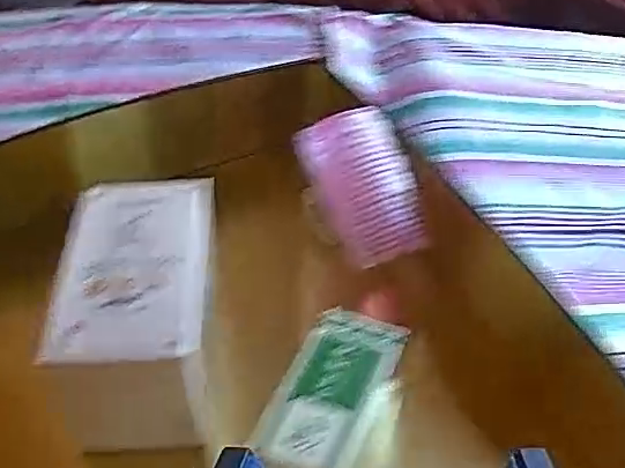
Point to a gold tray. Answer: (583, 395)
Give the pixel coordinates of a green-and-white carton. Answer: (335, 395)
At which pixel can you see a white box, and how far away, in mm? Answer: (133, 280), 238 mm
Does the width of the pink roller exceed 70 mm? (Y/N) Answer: N
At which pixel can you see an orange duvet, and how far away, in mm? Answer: not in view
